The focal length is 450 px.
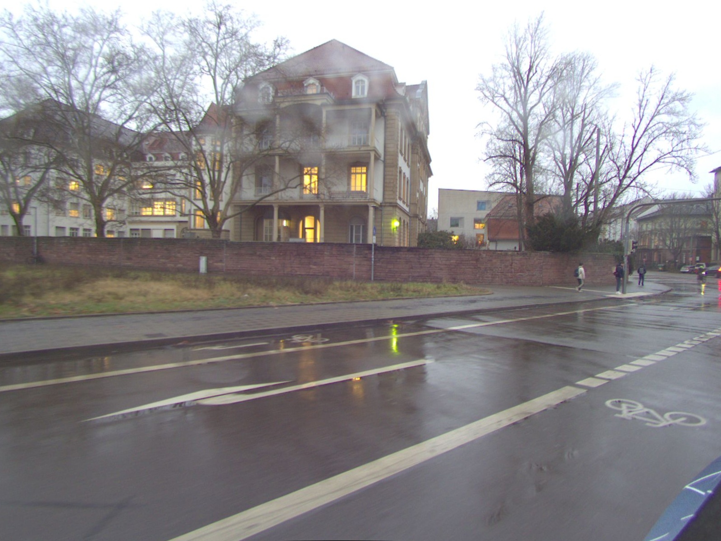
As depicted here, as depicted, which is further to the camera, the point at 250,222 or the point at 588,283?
the point at 250,222

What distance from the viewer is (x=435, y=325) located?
11.4m

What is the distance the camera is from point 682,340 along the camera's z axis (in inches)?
395

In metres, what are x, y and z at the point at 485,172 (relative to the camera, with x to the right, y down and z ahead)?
(10.87, -8.15, 39.28)

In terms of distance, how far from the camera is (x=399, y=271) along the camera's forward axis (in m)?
28.9

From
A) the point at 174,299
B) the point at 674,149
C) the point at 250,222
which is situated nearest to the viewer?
the point at 174,299

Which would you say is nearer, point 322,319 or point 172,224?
point 322,319

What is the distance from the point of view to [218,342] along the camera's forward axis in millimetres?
8537

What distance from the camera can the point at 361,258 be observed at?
28836 millimetres

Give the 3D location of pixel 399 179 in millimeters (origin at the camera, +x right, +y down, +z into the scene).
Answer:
(3770, -8382, 43008)

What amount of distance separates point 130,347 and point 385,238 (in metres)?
34.3

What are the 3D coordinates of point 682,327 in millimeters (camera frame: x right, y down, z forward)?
(8420, 1414, 12103)

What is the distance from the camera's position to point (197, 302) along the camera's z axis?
1201 centimetres

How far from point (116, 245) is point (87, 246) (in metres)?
3.03

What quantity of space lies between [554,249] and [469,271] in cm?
663

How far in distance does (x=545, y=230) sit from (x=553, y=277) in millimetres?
3232

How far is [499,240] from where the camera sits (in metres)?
66.7

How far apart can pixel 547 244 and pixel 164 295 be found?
2613cm

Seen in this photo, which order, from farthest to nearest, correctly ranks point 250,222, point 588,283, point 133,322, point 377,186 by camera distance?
point 250,222 > point 377,186 > point 588,283 > point 133,322

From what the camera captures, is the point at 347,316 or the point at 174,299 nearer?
the point at 347,316

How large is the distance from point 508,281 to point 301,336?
23454 millimetres

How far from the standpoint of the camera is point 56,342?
7.20 metres

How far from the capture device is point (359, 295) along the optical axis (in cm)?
1644
